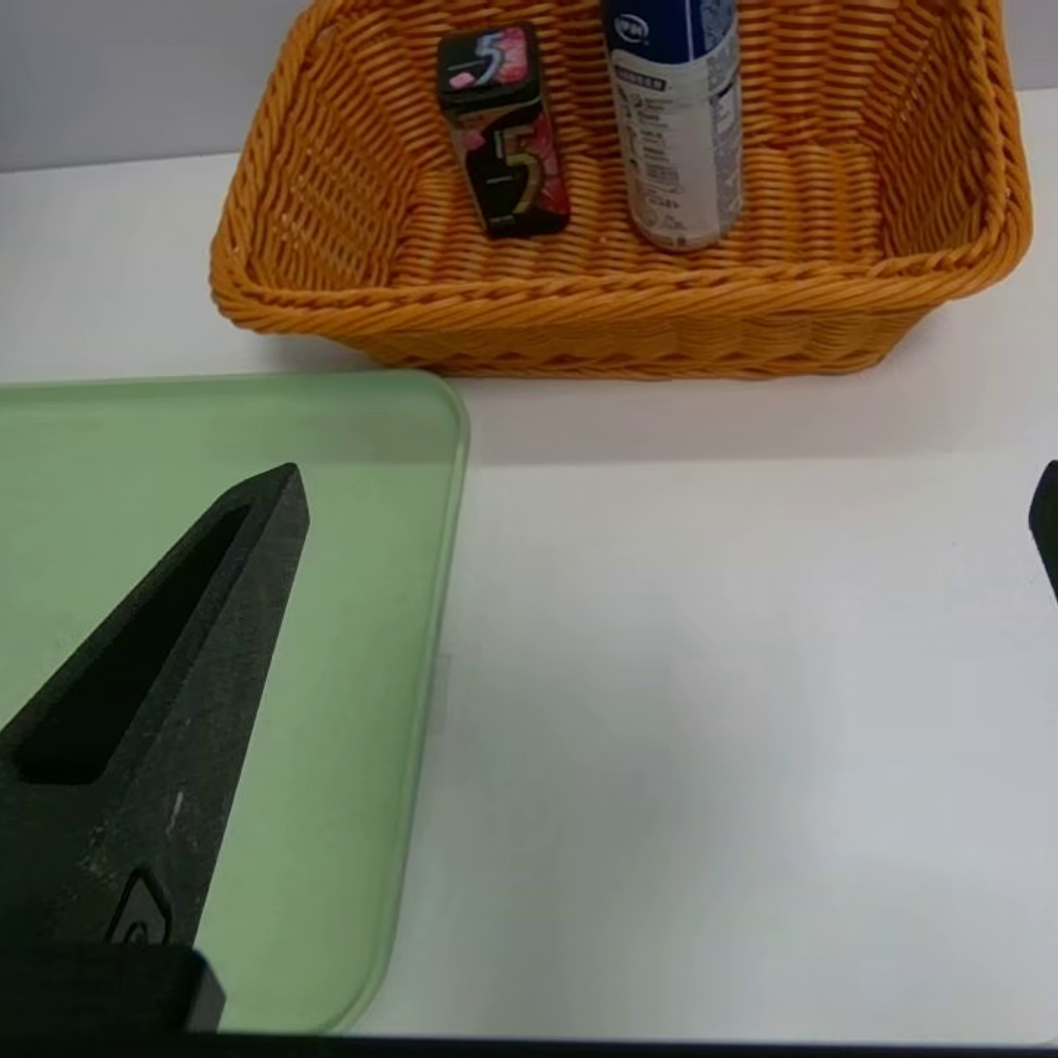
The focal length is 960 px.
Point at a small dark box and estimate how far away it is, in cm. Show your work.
Location: (494, 105)
Endpoints: (454, 143), (552, 123)
Size in pixels = √((552 - 454)² + (143 - 123)²) = 100 px
True size ≈ 4.1 cm
Depth = focal length × true size / size in pixels = 960 × 4.1 / 100 = 39.4 cm
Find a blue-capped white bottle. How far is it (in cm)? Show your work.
Location: (689, 85)
Endpoints: (620, 126), (740, 122)
Size in pixels = √((740 - 620)² + (126 - 122)²) = 120 px
True size ≈ 4.7 cm
Depth = focal length × true size / size in pixels = 960 × 4.7 / 120 = 37.6 cm
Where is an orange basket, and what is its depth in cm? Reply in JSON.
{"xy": [886, 225], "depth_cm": 40.8}
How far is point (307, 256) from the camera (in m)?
0.400
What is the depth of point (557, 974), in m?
0.304
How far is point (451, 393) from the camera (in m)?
0.404
